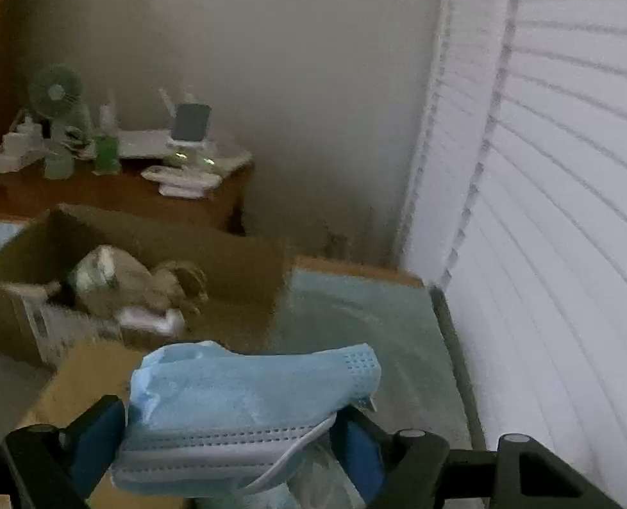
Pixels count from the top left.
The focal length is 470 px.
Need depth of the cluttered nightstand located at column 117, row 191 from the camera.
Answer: 755 mm
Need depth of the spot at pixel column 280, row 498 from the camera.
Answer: 210 mm
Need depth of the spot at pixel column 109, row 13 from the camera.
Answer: 860 mm
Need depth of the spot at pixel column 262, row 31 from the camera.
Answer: 890 mm
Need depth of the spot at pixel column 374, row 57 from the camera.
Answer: 906 mm
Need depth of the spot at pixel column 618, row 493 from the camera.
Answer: 170 mm
